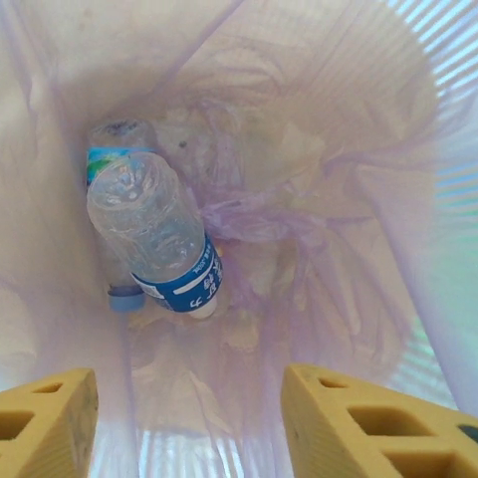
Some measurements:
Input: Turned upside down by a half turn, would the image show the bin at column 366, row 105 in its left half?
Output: Yes.
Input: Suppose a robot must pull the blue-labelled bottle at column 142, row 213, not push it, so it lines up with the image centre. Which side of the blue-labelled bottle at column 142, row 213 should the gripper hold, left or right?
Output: Right.
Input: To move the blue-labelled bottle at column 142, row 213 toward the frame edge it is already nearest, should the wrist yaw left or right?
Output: Right.
